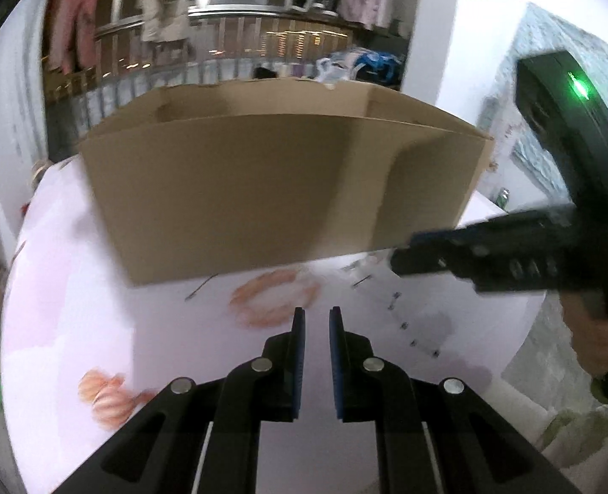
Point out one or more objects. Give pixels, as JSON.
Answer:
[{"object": "white table", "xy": [83, 321]}]

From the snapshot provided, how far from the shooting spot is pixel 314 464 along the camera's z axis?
0.097 metres

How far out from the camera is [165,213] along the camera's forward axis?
13.0 cm

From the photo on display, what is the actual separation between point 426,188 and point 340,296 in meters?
0.101

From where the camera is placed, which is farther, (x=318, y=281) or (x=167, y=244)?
(x=318, y=281)

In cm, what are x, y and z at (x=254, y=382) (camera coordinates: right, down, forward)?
(-1.4, 3.8, 6.6)

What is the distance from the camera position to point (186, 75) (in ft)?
5.349

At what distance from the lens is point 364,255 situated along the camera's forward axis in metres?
0.210

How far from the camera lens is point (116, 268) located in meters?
0.174

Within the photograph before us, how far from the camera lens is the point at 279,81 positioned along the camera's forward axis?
0.277m

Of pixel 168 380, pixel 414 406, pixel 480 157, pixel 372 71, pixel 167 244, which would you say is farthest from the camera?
pixel 372 71

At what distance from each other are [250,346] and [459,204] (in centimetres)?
20.1

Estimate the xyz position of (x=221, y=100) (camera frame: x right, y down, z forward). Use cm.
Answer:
(-10.3, -18.0, 27.3)

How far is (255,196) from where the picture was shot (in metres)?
0.140

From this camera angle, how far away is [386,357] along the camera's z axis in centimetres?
14.4

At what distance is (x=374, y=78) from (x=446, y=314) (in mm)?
1722

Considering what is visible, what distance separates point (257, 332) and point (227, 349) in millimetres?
22

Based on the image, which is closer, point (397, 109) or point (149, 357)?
point (149, 357)
